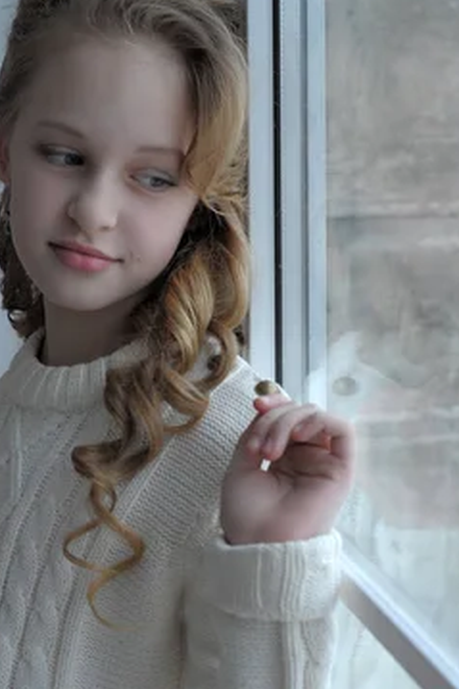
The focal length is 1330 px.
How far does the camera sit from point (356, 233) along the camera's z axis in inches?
40.0

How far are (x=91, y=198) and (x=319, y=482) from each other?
0.29 metres

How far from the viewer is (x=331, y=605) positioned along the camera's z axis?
35.0 inches

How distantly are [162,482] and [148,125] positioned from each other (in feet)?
0.90

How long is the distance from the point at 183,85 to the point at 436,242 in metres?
0.29

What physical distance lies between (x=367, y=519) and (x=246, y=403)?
130 mm

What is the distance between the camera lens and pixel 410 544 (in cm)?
92

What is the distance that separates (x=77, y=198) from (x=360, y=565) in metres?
0.36

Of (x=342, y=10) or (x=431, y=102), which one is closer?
(x=431, y=102)

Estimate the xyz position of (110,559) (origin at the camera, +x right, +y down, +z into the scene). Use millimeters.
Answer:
(-92, 167, 1021)

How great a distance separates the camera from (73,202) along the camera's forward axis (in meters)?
1.03

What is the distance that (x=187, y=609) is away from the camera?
3.26ft

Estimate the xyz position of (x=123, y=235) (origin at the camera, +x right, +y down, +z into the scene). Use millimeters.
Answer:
(-83, -85, 1038)

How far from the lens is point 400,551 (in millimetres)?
944

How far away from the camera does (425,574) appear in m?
0.89

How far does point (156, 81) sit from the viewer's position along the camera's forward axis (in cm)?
103

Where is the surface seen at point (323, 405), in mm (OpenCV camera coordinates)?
(80, 52, 1122)

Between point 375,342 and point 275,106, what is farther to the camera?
point 275,106

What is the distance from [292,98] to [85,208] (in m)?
0.24

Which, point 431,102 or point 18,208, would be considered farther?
point 18,208

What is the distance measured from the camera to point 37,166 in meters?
1.05
